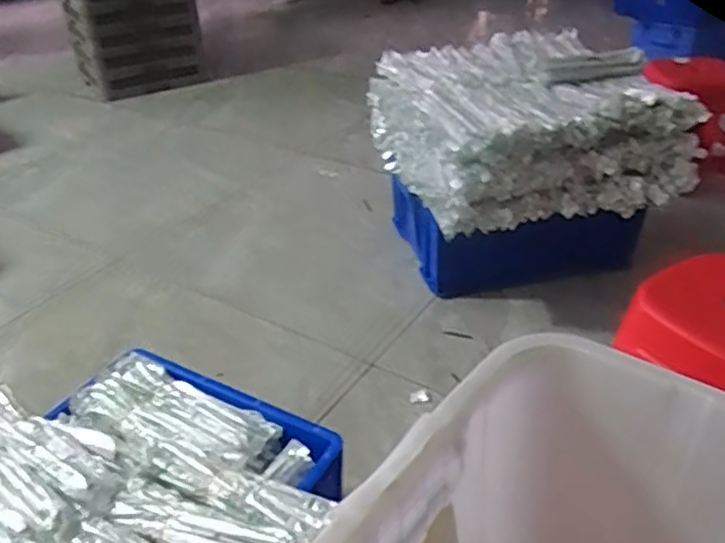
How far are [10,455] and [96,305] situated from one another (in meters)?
0.77

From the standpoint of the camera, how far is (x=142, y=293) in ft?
5.24

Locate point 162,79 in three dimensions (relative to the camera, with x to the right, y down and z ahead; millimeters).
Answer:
(-818, -786, 2654)

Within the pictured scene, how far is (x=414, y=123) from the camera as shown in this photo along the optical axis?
4.690 ft

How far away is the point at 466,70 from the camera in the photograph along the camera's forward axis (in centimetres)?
153.2

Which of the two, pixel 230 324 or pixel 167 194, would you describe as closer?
pixel 230 324

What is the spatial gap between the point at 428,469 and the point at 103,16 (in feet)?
7.17

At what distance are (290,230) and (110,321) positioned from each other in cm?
50.8

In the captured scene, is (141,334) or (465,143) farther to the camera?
(141,334)

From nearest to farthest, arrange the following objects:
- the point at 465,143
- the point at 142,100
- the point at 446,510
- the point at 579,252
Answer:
the point at 446,510, the point at 465,143, the point at 579,252, the point at 142,100

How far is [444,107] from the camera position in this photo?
4.312ft

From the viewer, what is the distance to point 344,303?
1.49 meters

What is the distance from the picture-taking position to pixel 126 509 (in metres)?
0.78

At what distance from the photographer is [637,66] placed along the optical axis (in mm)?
1465

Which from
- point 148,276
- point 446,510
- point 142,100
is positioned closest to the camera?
point 446,510

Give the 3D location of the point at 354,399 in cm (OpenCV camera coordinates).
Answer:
(-1.6, 24.9, 127.5)

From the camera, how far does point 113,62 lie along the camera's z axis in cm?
245.1

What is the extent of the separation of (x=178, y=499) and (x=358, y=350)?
650 mm

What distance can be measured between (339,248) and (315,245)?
7.1 cm

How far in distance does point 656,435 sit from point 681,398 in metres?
0.06

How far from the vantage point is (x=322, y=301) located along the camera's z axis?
1.50m

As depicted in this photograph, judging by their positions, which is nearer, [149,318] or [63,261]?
[149,318]

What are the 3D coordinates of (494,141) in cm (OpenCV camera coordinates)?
(24.3, -24.0, 120.3)
